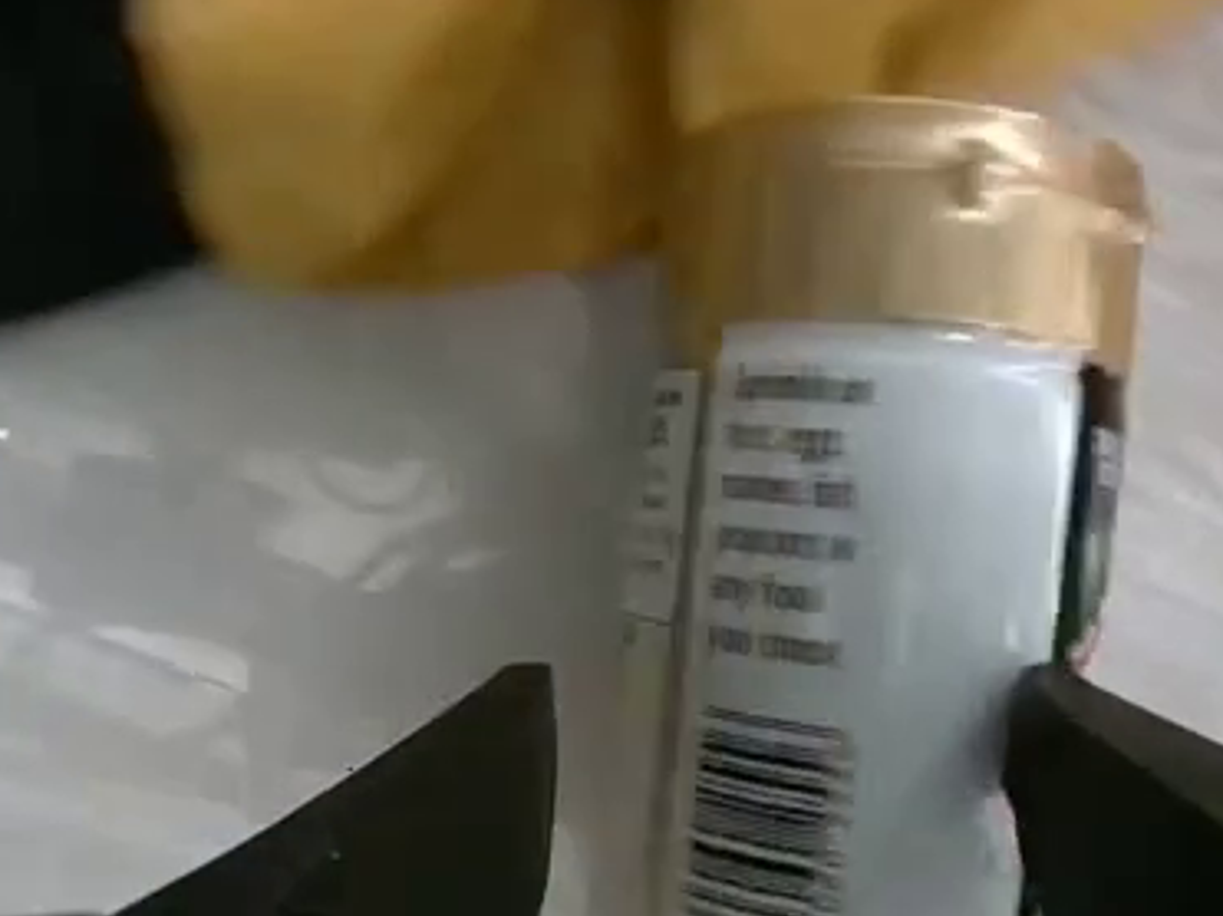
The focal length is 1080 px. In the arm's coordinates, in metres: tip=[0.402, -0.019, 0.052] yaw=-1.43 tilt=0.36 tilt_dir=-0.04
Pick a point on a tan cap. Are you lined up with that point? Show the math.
Tan cap: at (914, 209)
Spot straight below the gripper: (779, 702)
Error right in the image ~ 0.013 m
Error up in the image ~ 0.052 m
Image right, in the arm's axes = (cos(yaw), sin(yaw)) = (cos(-1.43), sin(-1.43)) = (0.140, -0.990)
Image up, in the arm's axes = (-sin(yaw), cos(yaw)) = (0.990, 0.140)
Move = error right * image right + error up * image up = 0.013 * (0.140, -0.990) + 0.052 * (0.990, 0.140) = (0.053, -0.006) m
Target = tip + move = (0.402, -0.019) + (0.053, -0.006) = (0.455, -0.025) m
Length of the move = sqrt(0.053**2 + (-0.006)**2) = 0.053 m
Lined up (within 0.02 m)? 0.053 >= 0.02, so no
